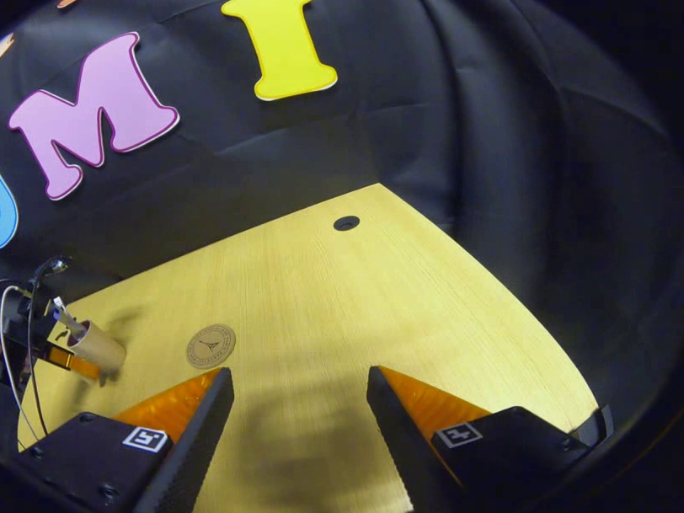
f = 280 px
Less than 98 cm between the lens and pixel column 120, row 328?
yes
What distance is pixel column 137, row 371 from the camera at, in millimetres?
Its depth is about 316 mm.
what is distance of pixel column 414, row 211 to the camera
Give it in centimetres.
The camera is 51.2 cm from pixel column 414, row 211.
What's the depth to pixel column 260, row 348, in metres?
Depth: 0.329 m.
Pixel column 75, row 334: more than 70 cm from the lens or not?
no
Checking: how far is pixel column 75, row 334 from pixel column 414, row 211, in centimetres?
Looks like 68.4 cm.
